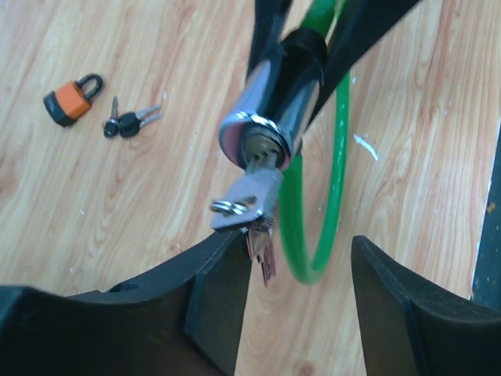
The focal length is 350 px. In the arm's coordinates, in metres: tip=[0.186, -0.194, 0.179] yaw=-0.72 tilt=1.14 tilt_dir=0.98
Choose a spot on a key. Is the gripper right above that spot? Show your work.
Key: pixel (133, 120)
Going straight down, the gripper lands at: (296, 238)
Gap right in the picture: about -0.241 m
Gap up in the picture: about 0.157 m
Picture right, in the arm's axes = (cos(yaw), sin(yaw)) = (cos(-0.72), sin(-0.72)) = (0.752, -0.659)
Picture up, in the arm's axes = (-sin(yaw), cos(yaw)) = (0.659, 0.752)
Move = gap right * picture right + gap up * picture up = -0.241 * (0.752, -0.659) + 0.157 * (0.659, 0.752) = (-0.078, 0.277) m
Goal = tip + move = (0.186, -0.194) + (-0.078, 0.277) = (0.108, 0.083) m
Length of the move = sqrt((-0.078)^2 + 0.277^2) = 0.288 m
Lined up (within 0.02 m)? 0.288 >= 0.02, so no
